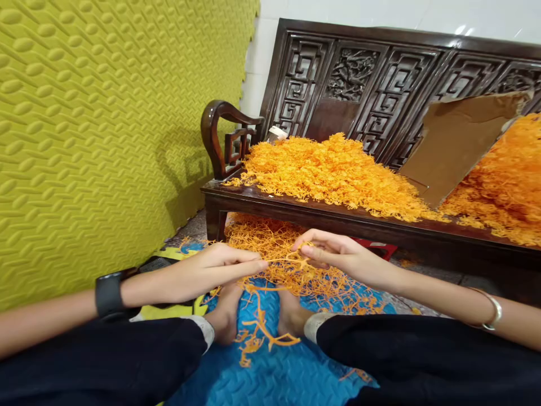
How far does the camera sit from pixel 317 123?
767 millimetres

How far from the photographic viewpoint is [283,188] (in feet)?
1.658

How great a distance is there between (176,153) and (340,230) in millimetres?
586

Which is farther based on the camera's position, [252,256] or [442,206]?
[442,206]

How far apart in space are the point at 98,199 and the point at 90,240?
11.6cm

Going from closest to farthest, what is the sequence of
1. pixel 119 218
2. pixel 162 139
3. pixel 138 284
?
pixel 138 284 < pixel 119 218 < pixel 162 139

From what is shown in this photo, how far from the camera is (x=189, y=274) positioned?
0.487ft

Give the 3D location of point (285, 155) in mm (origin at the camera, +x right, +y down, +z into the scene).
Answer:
(51, -216, 610)

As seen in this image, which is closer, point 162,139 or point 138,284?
point 138,284

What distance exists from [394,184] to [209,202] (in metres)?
0.569

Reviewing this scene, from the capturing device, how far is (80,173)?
1.003 feet

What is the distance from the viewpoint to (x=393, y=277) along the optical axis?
0.177 meters

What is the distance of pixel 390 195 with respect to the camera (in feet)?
1.715

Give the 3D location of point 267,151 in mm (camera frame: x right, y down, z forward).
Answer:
(-14, -260, 672)

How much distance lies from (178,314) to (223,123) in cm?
88.3

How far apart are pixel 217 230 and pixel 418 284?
527mm

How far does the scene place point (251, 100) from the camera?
2.710 ft

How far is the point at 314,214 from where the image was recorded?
482 millimetres

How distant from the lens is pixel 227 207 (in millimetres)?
505

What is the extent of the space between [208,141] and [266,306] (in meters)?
0.583

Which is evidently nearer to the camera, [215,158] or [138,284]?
[138,284]

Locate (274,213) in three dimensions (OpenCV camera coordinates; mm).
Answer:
(12, 38, 498)

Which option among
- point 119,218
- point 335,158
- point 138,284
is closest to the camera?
point 138,284
